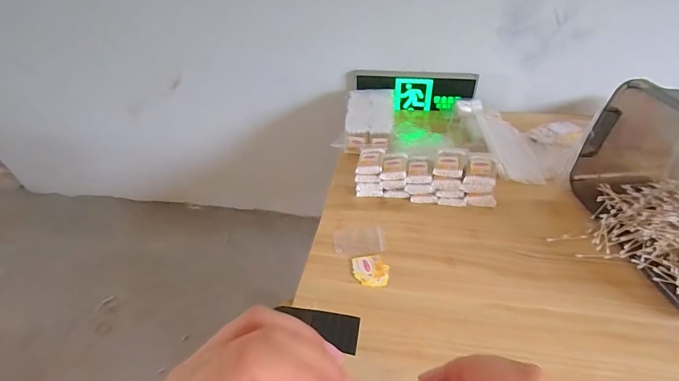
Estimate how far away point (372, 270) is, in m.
0.67
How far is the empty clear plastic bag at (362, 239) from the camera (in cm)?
72.0
